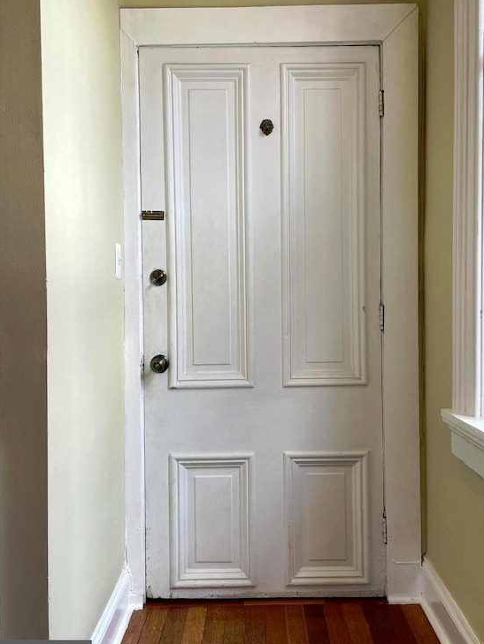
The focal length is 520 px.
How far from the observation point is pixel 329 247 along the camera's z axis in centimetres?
185

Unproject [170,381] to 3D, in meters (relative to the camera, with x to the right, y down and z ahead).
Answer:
(-0.26, 0.21, 1.89)

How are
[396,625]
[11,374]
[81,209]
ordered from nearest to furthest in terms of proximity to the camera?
[11,374] < [81,209] < [396,625]

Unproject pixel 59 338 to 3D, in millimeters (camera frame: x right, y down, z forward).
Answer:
(-424, 38, 1225)

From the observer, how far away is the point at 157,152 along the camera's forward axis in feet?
6.05

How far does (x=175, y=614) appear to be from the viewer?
6.04 ft

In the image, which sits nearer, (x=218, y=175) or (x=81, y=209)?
(x=81, y=209)

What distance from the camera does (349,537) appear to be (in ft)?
6.25

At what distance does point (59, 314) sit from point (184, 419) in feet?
2.61

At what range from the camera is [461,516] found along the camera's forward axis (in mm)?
1540

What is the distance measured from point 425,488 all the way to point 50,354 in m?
1.39

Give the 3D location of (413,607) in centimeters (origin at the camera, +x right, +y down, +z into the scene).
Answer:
(60, 99, 184)

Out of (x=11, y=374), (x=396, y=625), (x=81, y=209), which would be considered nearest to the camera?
(x=11, y=374)

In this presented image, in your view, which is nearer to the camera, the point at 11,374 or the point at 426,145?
the point at 11,374

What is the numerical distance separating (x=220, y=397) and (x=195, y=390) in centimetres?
9

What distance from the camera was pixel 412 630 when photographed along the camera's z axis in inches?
67.6

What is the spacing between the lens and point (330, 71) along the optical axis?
5.95 feet

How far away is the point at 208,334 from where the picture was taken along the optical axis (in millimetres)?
1884

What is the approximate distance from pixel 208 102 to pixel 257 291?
2.28ft

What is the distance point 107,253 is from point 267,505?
3.44ft

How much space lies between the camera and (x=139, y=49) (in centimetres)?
182

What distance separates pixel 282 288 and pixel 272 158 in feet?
1.53
